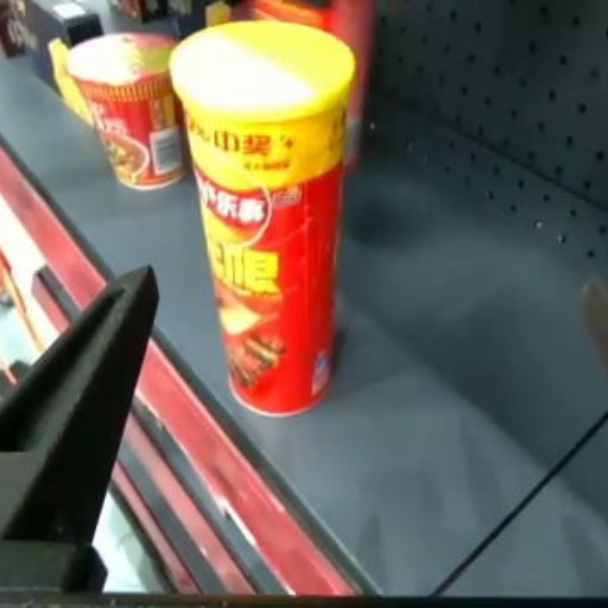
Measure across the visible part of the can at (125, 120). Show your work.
Real size ≈ 12.8 cm
Opposite edges: (119, 33), (131, 187)
Apparent size = sqrt((131 - 119)^2 + (187 - 33)^2) = 154 px
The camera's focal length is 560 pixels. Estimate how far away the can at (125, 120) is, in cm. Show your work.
Depth = focal length * real size / apparent size = 560 * 12.8 / 154 = 46.5 cm
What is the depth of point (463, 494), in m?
0.327
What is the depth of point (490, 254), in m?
0.454
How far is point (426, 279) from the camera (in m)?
0.438
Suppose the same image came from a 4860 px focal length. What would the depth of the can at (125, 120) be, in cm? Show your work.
Depth = focal length * real size / apparent size = 4860 * 12.8 / 154 = 403.9 cm
